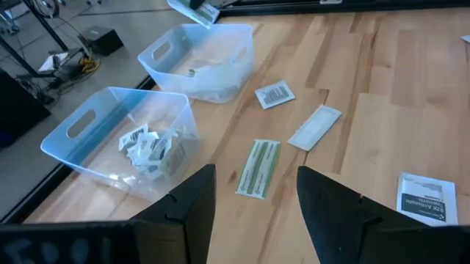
After going 80 mm forward, am I still short of the packets at 424,197?
yes
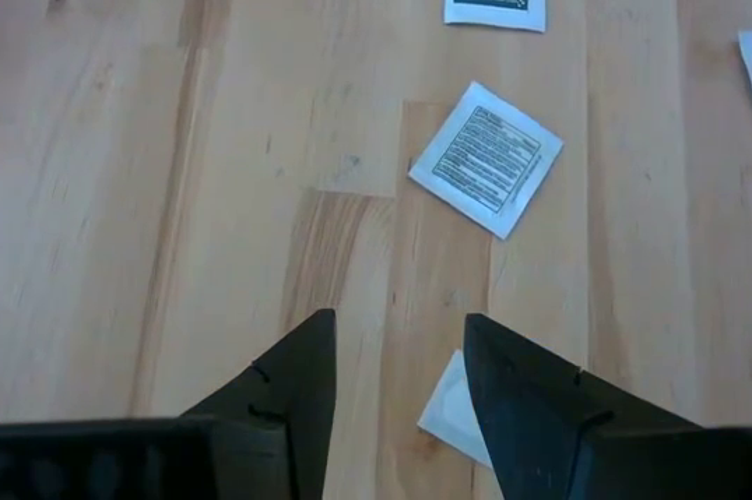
After going 70 mm forward, am I still short of the square packet at 485,157?
yes
